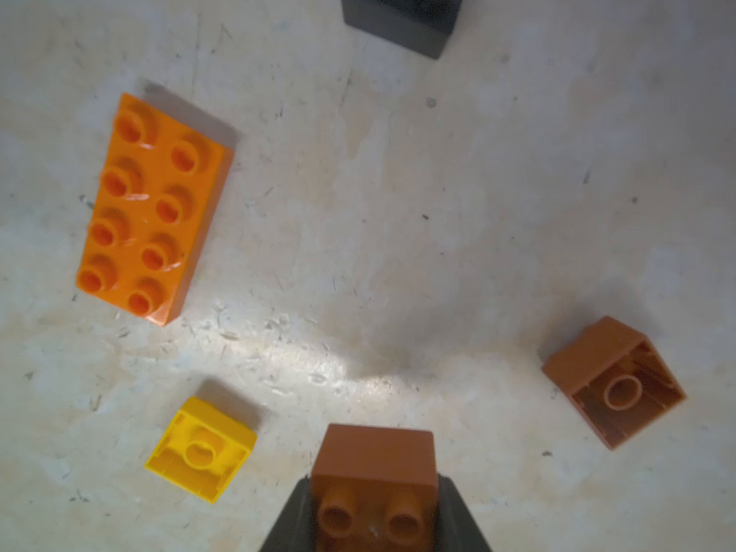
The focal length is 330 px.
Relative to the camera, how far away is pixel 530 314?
126mm

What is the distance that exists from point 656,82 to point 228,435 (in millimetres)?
189

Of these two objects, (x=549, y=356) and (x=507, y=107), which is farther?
(x=549, y=356)

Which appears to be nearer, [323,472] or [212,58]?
[323,472]

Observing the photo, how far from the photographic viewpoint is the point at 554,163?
0.114 meters

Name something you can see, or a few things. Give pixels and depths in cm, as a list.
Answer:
- brown brick [374,451]: 8.7 cm

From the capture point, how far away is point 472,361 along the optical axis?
0.431ft

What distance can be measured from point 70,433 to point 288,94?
0.158 meters

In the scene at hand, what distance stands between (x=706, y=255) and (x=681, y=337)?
32 millimetres

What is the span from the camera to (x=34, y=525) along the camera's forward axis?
0.152 m

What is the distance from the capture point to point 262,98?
11.0 cm

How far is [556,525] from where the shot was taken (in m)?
0.152

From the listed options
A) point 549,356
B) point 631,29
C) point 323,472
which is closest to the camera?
point 323,472

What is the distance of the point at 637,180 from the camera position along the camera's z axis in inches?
4.52

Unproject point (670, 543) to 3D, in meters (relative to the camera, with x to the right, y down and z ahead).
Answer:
(0.155, 0.127, 0.155)

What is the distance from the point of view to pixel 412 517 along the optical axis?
0.073 metres

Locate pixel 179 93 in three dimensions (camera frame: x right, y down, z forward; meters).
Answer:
(-0.060, -0.054, 0.110)

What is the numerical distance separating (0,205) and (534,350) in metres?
0.202
